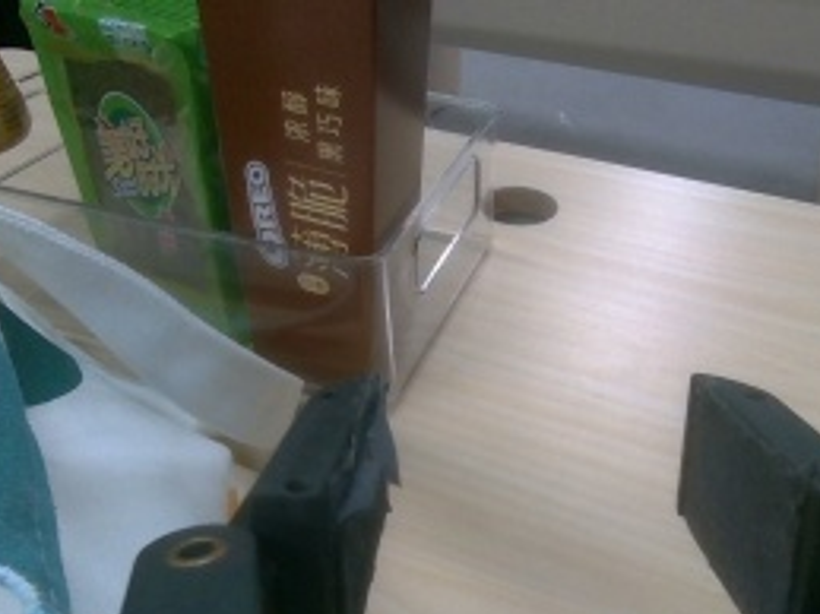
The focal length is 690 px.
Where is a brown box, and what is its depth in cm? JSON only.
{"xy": [321, 61], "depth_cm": 19.9}
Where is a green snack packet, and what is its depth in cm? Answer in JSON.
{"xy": [118, 45], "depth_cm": 24.6}
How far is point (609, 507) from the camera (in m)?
0.261
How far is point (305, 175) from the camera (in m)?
0.223
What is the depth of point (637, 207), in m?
0.430
